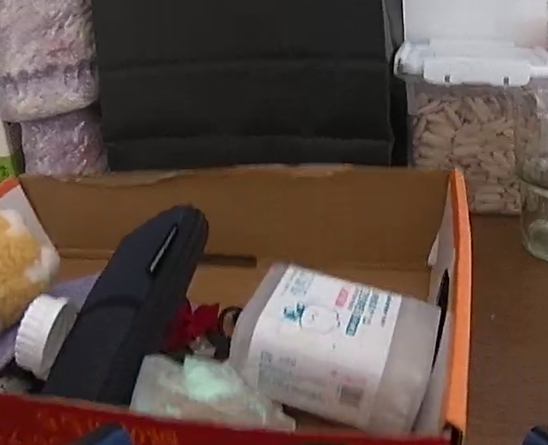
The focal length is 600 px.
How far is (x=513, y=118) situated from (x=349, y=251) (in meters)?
0.162

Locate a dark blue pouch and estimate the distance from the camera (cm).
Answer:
(133, 319), 25.3 cm

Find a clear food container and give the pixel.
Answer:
(470, 124)

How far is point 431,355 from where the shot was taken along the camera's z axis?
243 millimetres

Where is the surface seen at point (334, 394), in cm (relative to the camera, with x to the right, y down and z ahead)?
(2.4, 7.0, 23.8)

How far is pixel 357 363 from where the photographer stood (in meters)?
0.235

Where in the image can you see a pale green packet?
(198, 388)

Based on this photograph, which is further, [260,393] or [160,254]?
[160,254]

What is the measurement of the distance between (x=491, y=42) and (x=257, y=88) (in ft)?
0.707

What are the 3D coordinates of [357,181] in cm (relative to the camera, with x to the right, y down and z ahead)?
(5.2, -2.6, 37.4)

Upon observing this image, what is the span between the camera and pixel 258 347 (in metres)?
0.244

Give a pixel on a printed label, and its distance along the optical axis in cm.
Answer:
[336,343], 24.1 cm

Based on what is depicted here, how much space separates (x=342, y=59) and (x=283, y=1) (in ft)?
0.209

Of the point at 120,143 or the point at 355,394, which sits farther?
the point at 120,143

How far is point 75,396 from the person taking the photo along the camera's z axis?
0.230 meters

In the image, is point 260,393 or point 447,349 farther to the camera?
point 260,393

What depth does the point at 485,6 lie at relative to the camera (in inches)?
19.51

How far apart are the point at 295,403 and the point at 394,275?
162mm

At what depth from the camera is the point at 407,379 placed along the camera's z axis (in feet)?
0.759

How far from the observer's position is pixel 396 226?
381mm

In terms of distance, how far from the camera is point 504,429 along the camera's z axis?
0.250m
